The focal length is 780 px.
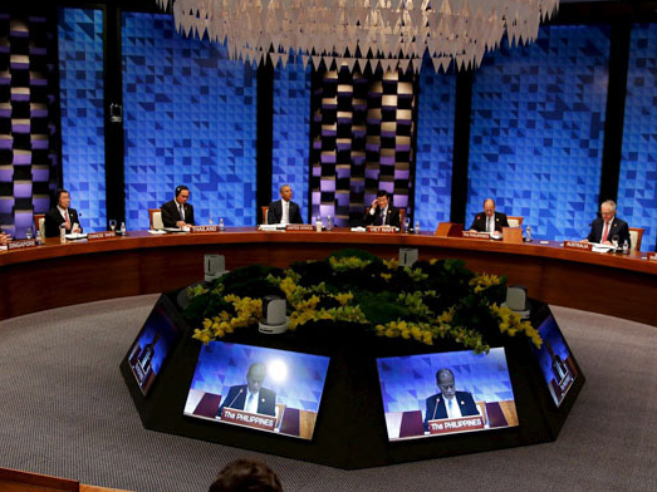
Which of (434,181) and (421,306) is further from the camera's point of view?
(434,181)

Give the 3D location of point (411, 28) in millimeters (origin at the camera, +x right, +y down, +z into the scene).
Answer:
(588, -1533, 5565)

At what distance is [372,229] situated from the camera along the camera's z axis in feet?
31.9

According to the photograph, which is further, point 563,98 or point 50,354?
point 563,98

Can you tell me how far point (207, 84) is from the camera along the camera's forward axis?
37.5 feet

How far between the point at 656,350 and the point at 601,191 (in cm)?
404

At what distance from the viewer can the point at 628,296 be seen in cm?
836

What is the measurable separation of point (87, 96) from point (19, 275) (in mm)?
3810

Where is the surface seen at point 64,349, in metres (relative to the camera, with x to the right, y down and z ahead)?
(-2.33, 0.92, 6.85)

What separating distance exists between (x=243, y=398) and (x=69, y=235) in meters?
4.40

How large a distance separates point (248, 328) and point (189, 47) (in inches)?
286

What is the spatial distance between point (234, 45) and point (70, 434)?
10.2 feet

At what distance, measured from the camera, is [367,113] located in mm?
11858

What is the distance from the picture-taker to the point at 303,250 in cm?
955

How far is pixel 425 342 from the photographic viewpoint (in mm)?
4822

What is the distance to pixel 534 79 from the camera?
37.3ft

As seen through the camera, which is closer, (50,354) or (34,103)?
(50,354)

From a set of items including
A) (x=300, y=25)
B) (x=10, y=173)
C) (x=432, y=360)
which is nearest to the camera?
(x=432, y=360)

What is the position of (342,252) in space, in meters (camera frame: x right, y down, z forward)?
(0.13, 0.07, 6.94)

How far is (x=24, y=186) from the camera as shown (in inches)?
420

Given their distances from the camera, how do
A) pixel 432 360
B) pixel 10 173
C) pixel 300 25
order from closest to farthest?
pixel 432 360 → pixel 300 25 → pixel 10 173

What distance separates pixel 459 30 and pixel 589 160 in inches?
252

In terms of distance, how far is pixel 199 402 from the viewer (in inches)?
198
